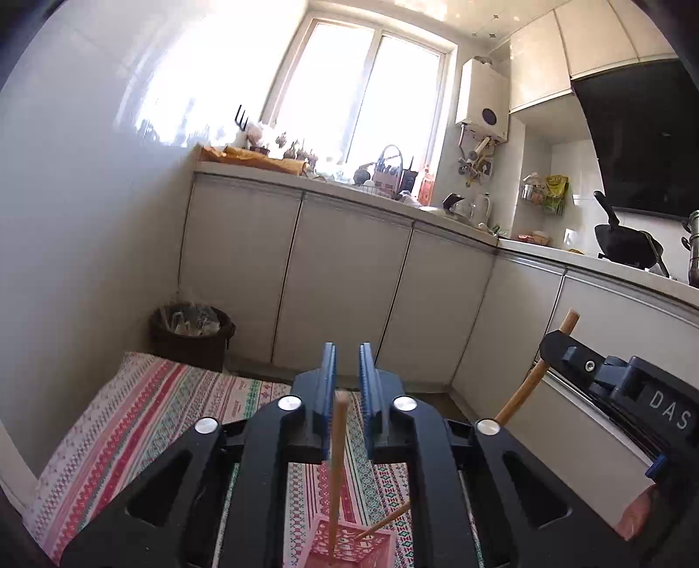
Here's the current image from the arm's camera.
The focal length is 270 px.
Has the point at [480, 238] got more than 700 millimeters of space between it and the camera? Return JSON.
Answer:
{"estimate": true}
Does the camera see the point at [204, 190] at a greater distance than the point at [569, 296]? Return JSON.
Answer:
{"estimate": true}
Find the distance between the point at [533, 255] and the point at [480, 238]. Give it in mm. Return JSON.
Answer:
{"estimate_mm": 236}
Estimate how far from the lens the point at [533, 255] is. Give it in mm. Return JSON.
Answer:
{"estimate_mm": 783}
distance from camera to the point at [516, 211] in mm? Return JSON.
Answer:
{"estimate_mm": 1213}
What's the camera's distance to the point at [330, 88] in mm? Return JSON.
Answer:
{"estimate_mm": 1337}
